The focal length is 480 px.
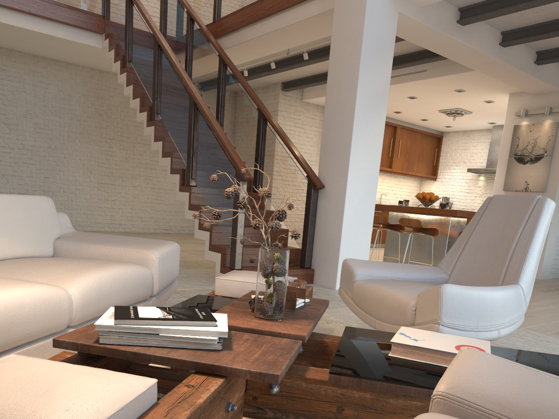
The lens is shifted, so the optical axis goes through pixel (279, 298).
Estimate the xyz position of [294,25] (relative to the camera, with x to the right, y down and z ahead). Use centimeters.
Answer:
(18, -318, 555)

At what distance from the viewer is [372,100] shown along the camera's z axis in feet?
15.3

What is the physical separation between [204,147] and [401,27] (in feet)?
7.98

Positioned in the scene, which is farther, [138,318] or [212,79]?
[212,79]

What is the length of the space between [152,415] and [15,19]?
746 centimetres

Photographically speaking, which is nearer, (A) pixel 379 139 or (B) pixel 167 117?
(A) pixel 379 139

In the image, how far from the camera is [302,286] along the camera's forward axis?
2218mm

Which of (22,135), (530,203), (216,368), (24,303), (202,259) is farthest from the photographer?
(22,135)

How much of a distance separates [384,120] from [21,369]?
4.53 metres

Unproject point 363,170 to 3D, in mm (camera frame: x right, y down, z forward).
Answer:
(842, -1283, 4780)

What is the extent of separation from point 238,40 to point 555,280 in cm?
587

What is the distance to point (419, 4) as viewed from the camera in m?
4.70

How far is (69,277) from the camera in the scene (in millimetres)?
2222

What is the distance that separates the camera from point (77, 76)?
27.1 feet

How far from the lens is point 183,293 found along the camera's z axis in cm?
410

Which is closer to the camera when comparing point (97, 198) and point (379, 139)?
point (379, 139)

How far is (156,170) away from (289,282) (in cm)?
805

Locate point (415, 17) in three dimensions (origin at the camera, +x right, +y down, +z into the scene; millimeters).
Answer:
(1367, -2822, 4778)

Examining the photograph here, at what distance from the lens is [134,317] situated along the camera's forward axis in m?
1.45

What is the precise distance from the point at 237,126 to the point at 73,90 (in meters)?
4.03

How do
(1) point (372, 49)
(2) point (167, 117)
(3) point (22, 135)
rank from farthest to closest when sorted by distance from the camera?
(3) point (22, 135) > (2) point (167, 117) > (1) point (372, 49)

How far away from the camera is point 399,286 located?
2670 mm

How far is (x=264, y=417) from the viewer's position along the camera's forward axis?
1.57 metres
